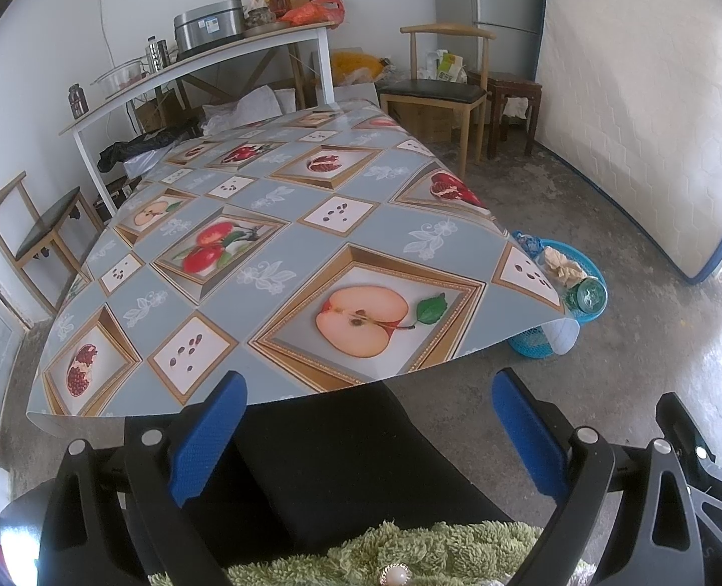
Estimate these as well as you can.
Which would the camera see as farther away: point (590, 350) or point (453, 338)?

point (590, 350)

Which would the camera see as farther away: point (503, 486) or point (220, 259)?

point (503, 486)

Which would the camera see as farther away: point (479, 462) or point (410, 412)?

point (410, 412)

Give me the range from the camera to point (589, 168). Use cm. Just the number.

119

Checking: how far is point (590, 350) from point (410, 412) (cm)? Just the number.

53

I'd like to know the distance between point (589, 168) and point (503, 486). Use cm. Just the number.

156

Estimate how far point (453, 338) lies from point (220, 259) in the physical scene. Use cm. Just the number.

24

